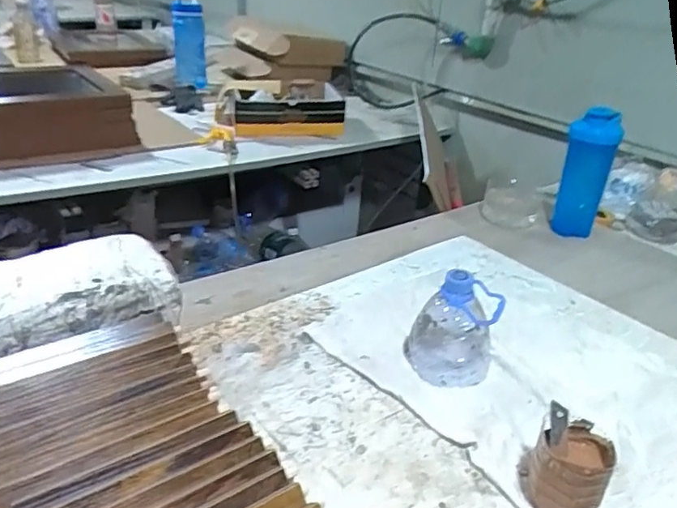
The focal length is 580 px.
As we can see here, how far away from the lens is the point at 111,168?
1.320 m

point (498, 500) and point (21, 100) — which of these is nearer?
point (498, 500)

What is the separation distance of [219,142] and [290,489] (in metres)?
1.171

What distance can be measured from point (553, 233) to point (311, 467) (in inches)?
26.98

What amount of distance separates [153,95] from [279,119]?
74.2 centimetres

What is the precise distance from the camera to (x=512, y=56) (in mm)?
1409

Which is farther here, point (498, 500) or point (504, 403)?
point (504, 403)

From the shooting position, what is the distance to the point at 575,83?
142.7 centimetres

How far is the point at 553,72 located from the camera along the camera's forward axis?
140.3cm

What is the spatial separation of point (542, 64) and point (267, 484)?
1251 mm

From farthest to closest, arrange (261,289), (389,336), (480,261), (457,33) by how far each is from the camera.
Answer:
(457,33), (480,261), (261,289), (389,336)

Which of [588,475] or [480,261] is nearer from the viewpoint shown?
[588,475]

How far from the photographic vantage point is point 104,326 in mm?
651

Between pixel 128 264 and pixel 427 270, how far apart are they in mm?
437

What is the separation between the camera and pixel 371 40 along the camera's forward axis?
1.460m

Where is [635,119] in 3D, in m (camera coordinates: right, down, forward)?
(0.795, -0.360, 1.545)

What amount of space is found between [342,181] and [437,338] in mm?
1274

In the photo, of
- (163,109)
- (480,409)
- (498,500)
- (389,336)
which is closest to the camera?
(498,500)

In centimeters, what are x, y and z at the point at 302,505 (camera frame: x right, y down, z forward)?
(-2.9, 19.9, 45.5)

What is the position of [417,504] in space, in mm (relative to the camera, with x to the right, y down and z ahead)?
(72, 229, 525)

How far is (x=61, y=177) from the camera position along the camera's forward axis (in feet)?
4.385

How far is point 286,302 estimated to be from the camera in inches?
31.96

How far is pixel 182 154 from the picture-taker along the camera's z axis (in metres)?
1.484
